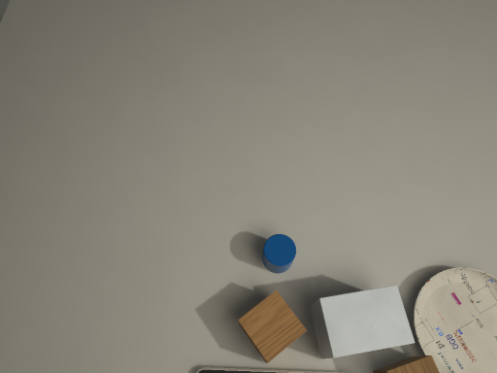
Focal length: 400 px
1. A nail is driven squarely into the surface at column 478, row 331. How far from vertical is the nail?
~0 deg
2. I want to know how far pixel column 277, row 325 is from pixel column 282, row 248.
~74 mm
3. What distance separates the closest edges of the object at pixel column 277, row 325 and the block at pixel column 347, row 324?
~14 mm
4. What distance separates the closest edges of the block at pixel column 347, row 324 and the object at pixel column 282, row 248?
~43 mm
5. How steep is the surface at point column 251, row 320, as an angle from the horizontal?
~0 deg
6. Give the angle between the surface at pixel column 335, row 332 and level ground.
~0 deg
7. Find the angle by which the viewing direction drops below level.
~66 deg
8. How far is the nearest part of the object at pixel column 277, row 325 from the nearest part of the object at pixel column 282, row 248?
~25 mm
